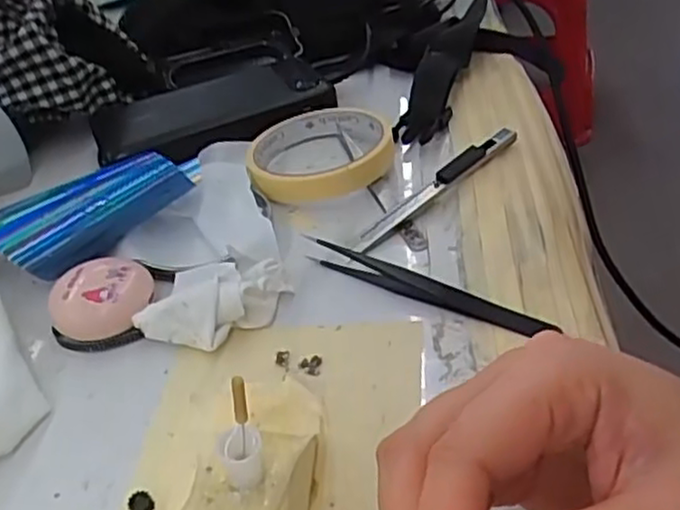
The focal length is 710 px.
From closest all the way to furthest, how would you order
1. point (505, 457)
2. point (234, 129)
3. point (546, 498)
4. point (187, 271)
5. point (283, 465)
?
point (505, 457), point (546, 498), point (283, 465), point (187, 271), point (234, 129)

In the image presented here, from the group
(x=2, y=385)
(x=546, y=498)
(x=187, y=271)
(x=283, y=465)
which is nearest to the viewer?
(x=546, y=498)

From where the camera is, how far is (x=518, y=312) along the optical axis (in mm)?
316

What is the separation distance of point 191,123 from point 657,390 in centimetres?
33.7

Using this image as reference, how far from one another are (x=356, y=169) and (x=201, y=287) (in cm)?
11.9

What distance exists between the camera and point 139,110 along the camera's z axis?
480 millimetres

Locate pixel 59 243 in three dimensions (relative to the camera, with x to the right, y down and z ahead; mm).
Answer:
(-141, -6, 355)

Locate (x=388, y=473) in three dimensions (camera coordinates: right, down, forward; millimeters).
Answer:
(13, 58, 189)

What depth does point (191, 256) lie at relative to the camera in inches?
15.04

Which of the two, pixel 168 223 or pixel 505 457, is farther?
pixel 168 223

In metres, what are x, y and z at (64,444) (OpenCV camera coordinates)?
(-0.113, 0.078, 0.290)

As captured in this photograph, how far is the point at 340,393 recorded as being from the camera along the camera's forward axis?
0.294 m

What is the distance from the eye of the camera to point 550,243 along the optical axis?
35.4cm

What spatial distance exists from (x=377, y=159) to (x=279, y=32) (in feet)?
0.650

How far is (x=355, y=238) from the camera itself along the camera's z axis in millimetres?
370

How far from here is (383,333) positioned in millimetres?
320

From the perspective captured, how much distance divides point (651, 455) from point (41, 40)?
0.417m

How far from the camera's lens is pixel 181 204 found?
1.318 ft

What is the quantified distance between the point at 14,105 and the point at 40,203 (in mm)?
128

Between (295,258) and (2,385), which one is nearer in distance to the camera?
(2,385)

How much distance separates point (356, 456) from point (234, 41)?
1.260 ft

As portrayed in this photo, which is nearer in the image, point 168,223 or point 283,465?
point 283,465

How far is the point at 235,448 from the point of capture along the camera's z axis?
22.1 cm
